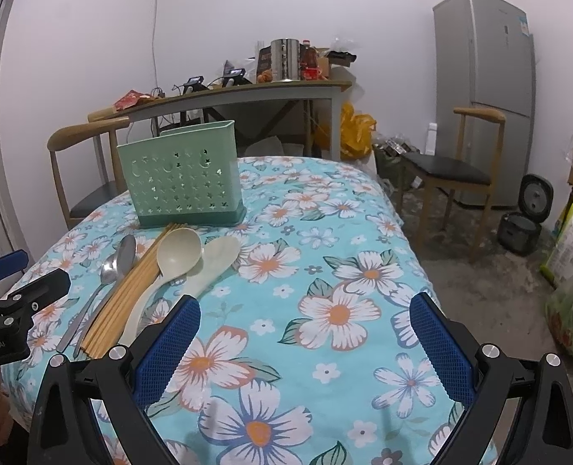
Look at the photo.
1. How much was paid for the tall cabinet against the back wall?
The price paid for the cabinet cannot be determined from the photograph.
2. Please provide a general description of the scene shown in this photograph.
A table covered with a light blue floral cloth holds a green perforated basket and a group of metal, wooden and cream-coloured utensils. Behind it stand a second table with assorted items on top, wooden chairs with dark seats, and a tall grey cabinet. Parts of a black and blue gripper are visible along the lower edges of the image.
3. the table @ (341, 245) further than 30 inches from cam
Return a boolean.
false
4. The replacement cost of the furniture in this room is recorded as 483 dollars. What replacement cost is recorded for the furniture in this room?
The recorded replacement cost is 483 dollars.
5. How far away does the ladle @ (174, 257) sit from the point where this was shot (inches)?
10.2 inches
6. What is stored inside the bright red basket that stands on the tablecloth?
The basket on the tablecloth is green rather than red, and its contents are not visible.
